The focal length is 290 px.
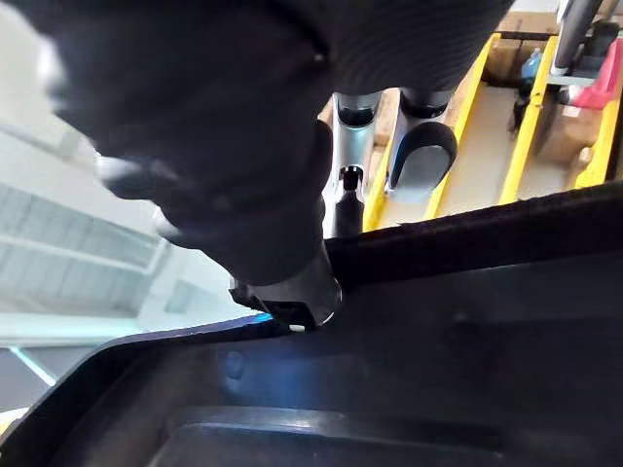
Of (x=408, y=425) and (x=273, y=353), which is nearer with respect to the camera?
(x=408, y=425)

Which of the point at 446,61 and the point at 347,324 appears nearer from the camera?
the point at 446,61

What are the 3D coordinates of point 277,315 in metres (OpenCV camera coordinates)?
(-0.008, 0.022, 0.092)

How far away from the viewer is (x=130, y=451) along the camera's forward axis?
0.577 feet

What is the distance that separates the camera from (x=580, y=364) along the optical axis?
0.084 metres

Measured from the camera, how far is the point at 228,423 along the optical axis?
0.123 meters

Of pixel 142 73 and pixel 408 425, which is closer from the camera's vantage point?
pixel 142 73

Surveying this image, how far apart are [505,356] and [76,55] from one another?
12.2 centimetres

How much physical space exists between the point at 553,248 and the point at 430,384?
0.199ft

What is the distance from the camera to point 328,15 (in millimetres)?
46

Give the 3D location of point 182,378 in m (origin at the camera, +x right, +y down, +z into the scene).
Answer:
(-0.066, 0.073, 0.161)

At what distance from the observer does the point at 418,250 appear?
0.348 ft

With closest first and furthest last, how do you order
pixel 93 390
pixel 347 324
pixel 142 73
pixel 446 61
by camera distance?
pixel 142 73, pixel 446 61, pixel 347 324, pixel 93 390

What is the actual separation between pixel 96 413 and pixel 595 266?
27.1 cm

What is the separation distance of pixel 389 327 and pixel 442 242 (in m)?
0.036

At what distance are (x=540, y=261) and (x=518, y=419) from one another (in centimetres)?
5.1

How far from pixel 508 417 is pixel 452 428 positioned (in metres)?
0.016

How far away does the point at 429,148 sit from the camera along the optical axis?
103mm

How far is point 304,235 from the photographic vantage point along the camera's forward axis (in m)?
0.067

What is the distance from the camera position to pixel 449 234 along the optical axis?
10.1cm

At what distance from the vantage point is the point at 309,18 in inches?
1.69

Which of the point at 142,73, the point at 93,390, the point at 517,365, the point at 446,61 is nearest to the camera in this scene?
the point at 142,73

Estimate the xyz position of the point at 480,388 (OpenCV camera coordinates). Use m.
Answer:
(0.055, 0.045, 0.092)
